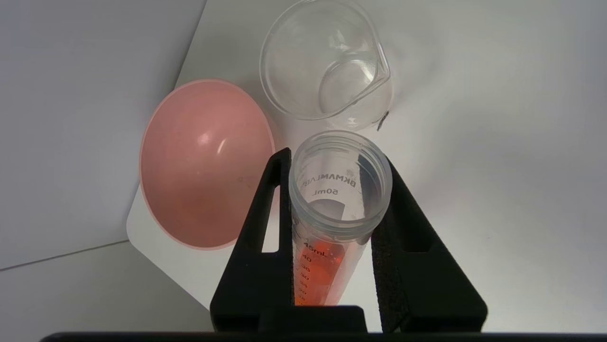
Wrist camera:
| the point at column 27, row 280 distance to camera | 12.9 inches. |
| distance from camera to the point at column 409, row 55 | 10.8 inches. |
| the point at column 209, row 211 camera range | 12.6 inches. |
